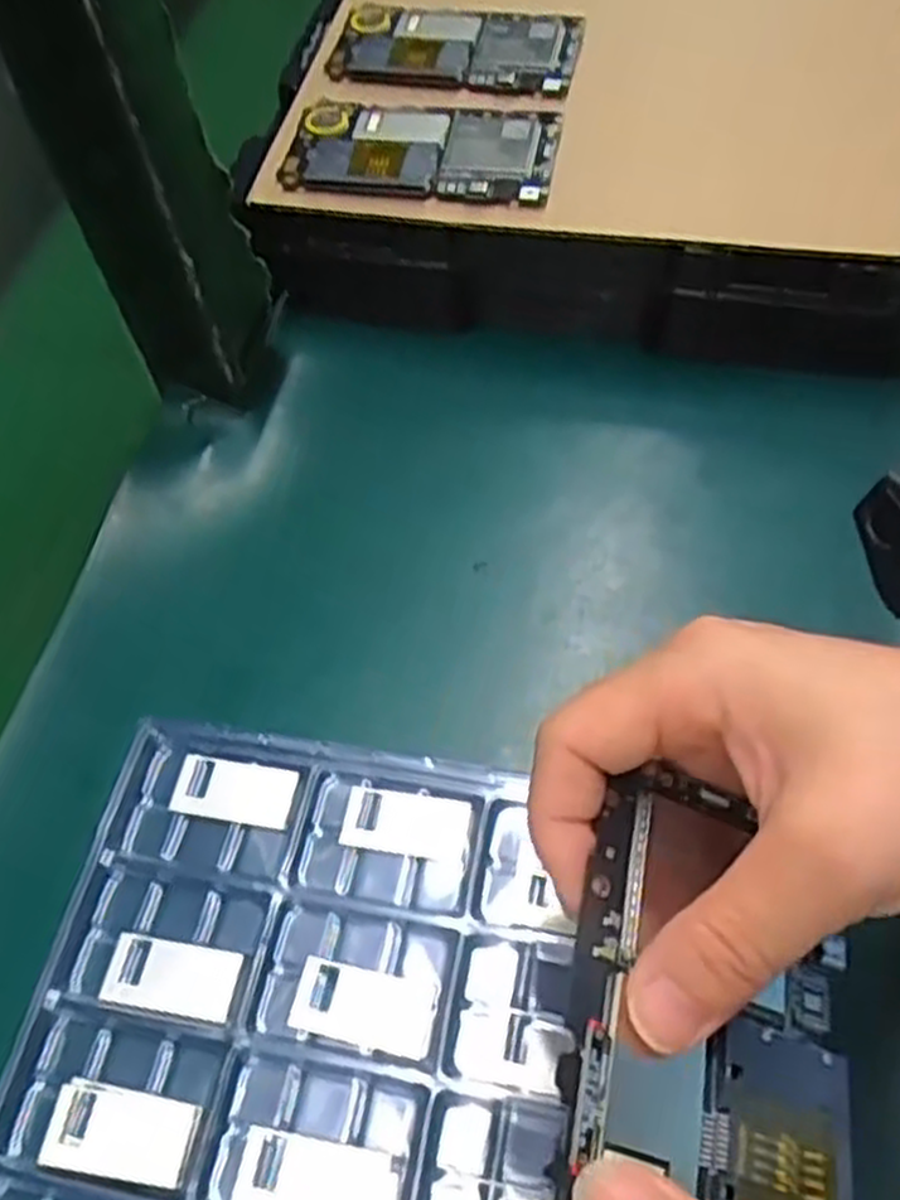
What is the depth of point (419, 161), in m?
0.434
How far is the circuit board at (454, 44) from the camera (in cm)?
47.5
